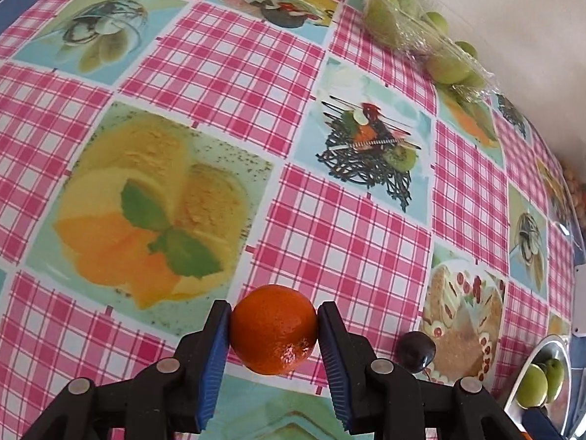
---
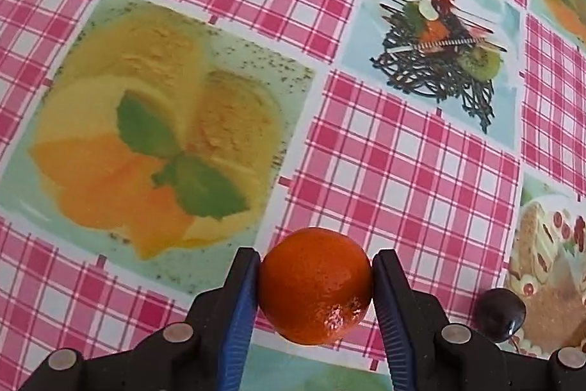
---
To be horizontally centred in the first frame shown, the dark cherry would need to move left.
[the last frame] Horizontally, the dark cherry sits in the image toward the right.
